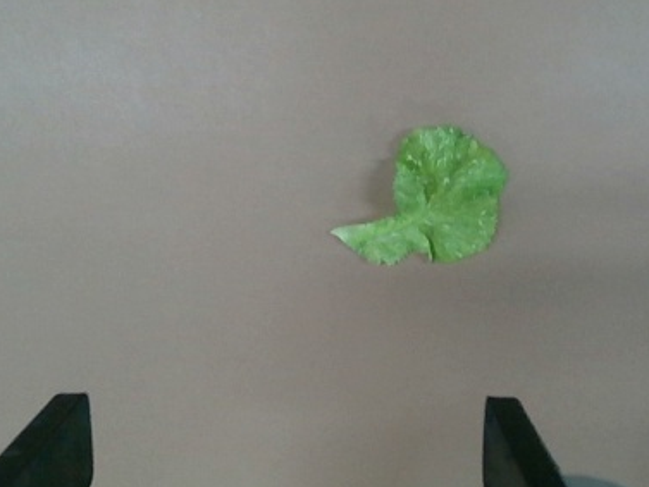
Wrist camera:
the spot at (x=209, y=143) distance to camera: 62.8 cm
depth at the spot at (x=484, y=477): 15.6 cm
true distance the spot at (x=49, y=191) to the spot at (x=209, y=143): 16.0 cm
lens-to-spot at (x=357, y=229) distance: 64.1 cm
